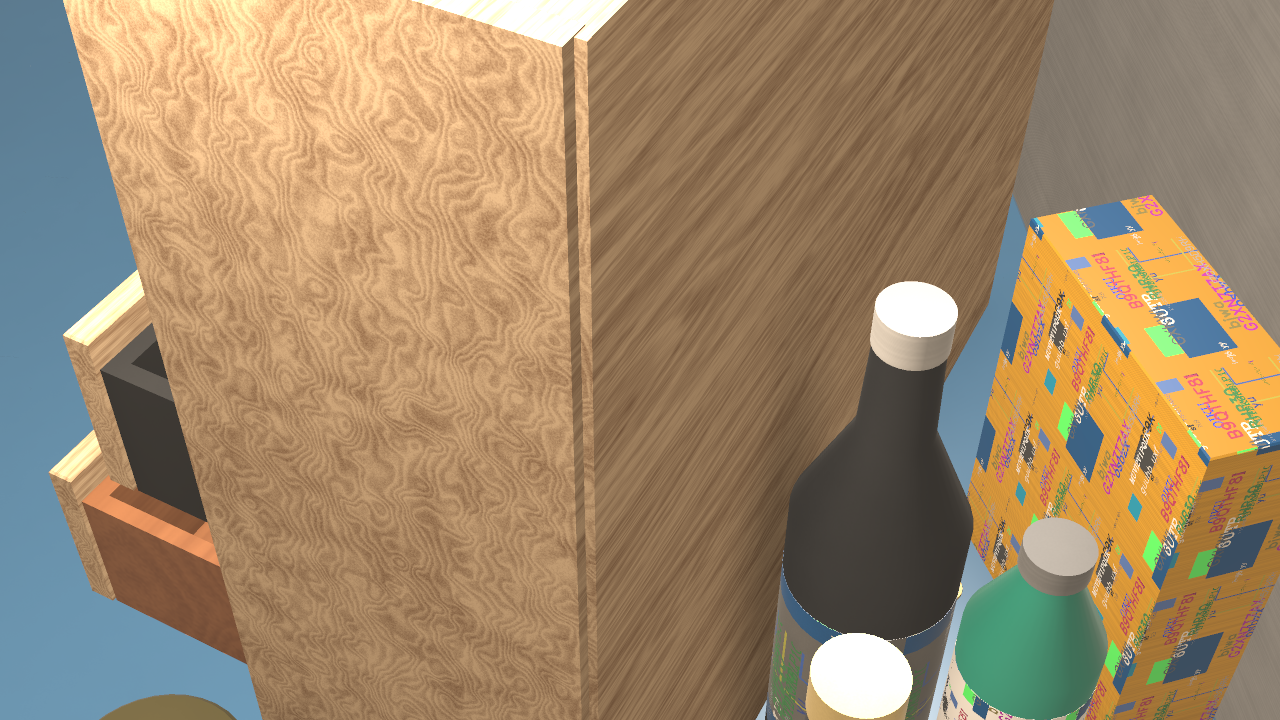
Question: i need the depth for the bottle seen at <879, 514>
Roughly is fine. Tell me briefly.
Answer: 63 cm.

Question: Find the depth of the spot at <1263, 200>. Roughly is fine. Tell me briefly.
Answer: 122 cm or so.

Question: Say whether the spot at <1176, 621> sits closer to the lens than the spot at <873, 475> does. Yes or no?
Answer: no

